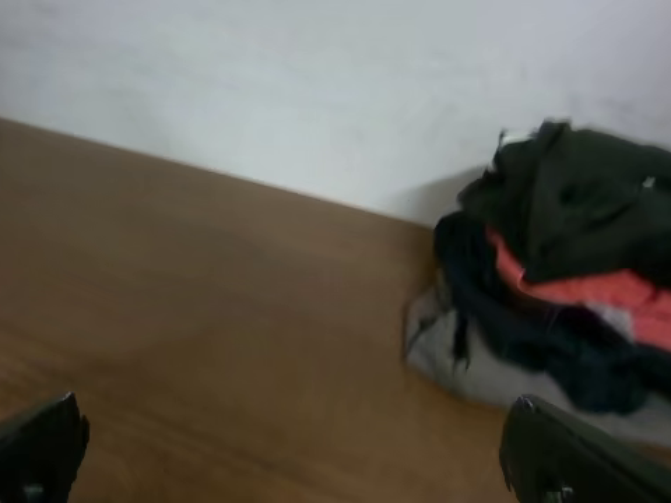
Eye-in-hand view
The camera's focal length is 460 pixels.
Operator: distance from fingertips to the cloth at (600, 204)?
Robot: 343 millimetres
